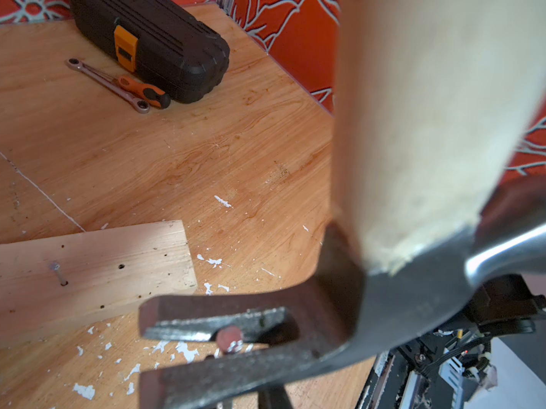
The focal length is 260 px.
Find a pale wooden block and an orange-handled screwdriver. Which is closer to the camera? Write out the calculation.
Pale wooden block: pixel (5, 304), depth ~ 21.4 cm
Orange-handled screwdriver: pixel (150, 92), depth ~ 41.2 cm
Depths: 21.4 < 41.2
Closer to the camera: pale wooden block
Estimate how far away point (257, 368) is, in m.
0.069
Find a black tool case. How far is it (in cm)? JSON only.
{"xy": [163, 45], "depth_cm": 40.3}
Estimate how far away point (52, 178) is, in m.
0.318
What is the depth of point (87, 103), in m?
0.387
